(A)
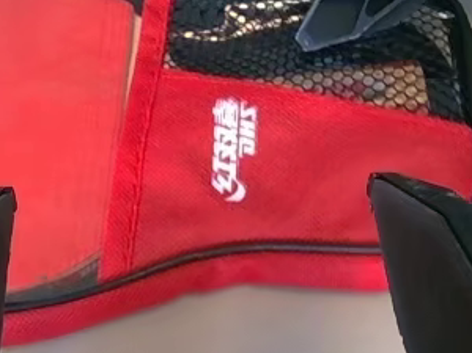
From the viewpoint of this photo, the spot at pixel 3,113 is 24 cm away.
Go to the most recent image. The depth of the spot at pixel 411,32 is 25 cm.
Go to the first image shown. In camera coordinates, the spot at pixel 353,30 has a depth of 24 cm.
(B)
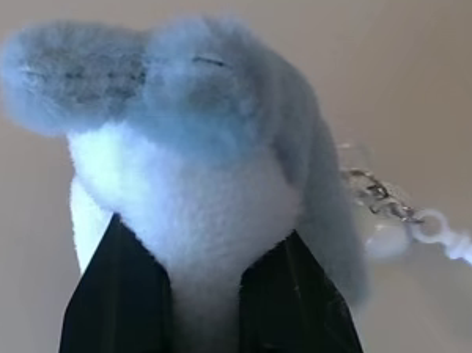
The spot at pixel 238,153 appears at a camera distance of 9 cm.
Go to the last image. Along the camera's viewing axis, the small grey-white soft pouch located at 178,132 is 9 cm out.
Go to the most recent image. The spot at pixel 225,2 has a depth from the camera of 22 cm.
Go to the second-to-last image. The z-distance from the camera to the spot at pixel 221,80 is 24 cm.
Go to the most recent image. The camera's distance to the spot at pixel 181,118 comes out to 9 cm.
